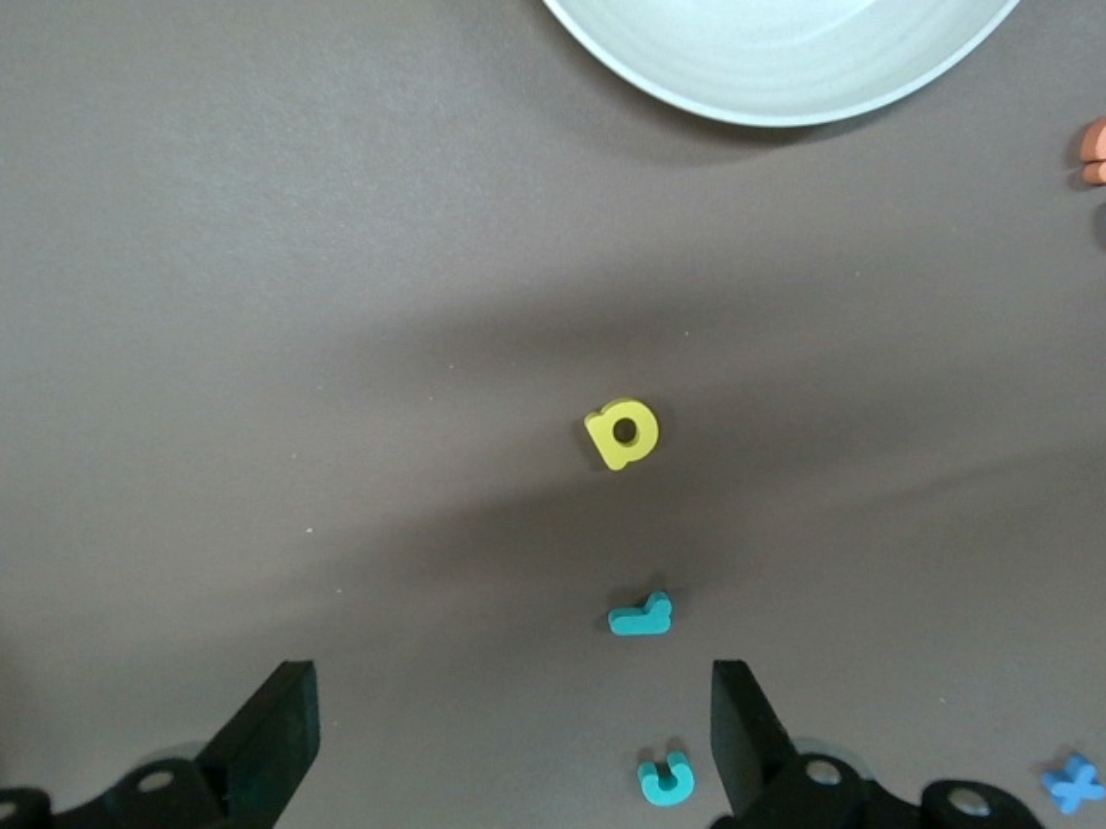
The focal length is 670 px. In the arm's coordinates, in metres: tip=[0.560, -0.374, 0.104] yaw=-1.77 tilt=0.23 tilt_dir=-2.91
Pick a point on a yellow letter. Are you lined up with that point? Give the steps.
Yellow letter: at (619, 453)
Going straight down, the gripper lands at: (505, 497)
Error right in the image: about 0.045 m
Error up in the image: about 0.018 m
Image right, in the arm's axes = (cos(yaw), sin(yaw)) = (cos(-1.77), sin(-1.77)) = (-0.198, -0.980)
Image up, in the arm's axes = (-sin(yaw), cos(yaw)) = (0.980, -0.198)
Move = error right * image right + error up * image up = 0.045 * (-0.198, -0.980) + 0.018 * (0.980, -0.198) = (0.009, -0.048) m
Goal = tip + move = (0.560, -0.374) + (0.009, -0.048) = (0.569, -0.422) m
Distance to move = sqrt(0.009^2 + (-0.048)^2) = 0.049 m
Lined up (within 0.02 m)? 0.049 >= 0.02, so no
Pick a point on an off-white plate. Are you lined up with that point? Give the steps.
Off-white plate: at (743, 61)
Going straight down, the gripper lands at: (505, 497)
Error right in the image: about 0.089 m
Error up in the image: about 0.159 m
Image right, in the arm's axes = (cos(yaw), sin(yaw)) = (cos(-1.77), sin(-1.77)) = (-0.198, -0.980)
Image up, in the arm's axes = (-sin(yaw), cos(yaw)) = (0.980, -0.198)
Move = error right * image right + error up * image up = 0.089 * (-0.198, -0.980) + 0.159 * (0.980, -0.198) = (0.138, -0.119) m
Goal = tip + move = (0.560, -0.374) + (0.138, -0.119) = (0.698, -0.493) m
Distance to move = sqrt(0.138^2 + (-0.119)^2) = 0.182 m
Lined up (within 0.02 m)? 0.182 >= 0.02, so no
